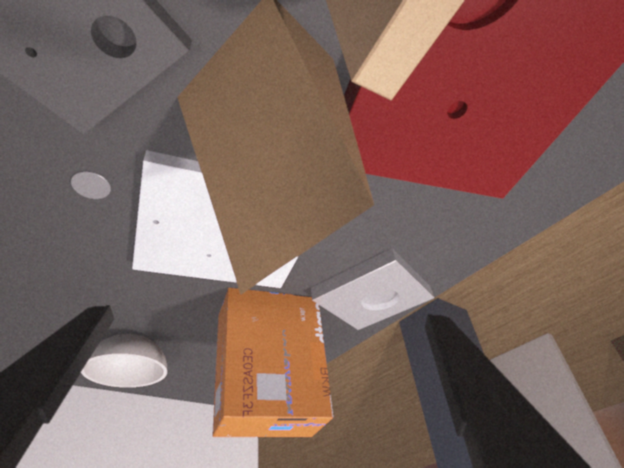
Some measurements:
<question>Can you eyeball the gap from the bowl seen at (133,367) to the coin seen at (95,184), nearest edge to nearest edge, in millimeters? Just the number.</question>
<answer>177</answer>
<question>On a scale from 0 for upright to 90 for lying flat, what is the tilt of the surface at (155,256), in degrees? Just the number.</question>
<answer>90</answer>
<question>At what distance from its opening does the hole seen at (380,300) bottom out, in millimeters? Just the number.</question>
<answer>6</answer>
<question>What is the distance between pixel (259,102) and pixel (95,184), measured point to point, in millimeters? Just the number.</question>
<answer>146</answer>
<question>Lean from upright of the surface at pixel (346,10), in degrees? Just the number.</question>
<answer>0</answer>
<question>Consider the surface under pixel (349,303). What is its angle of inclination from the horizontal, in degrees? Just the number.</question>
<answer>0</answer>
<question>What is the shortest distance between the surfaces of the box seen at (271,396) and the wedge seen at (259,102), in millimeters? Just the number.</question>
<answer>163</answer>
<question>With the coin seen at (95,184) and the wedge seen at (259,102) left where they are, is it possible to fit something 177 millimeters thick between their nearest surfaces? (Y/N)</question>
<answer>N.</answer>
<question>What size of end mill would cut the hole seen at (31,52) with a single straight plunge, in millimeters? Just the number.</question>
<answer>5</answer>
